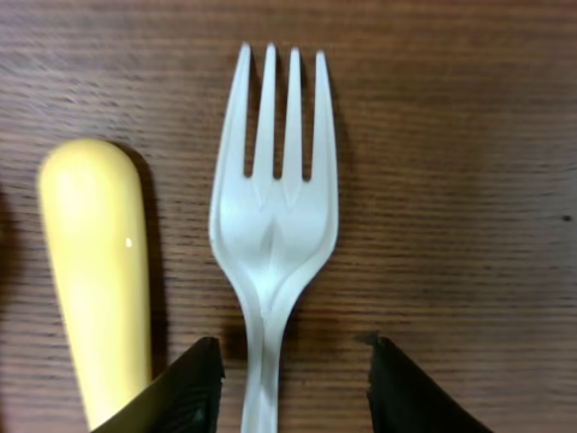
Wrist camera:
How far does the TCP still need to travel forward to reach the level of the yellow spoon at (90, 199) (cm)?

About 1.0 cm

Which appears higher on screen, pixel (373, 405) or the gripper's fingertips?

The gripper's fingertips

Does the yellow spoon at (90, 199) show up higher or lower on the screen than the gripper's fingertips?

Higher

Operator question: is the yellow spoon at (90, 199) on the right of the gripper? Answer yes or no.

No

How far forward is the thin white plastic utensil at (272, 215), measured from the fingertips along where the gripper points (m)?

About 0.012 m

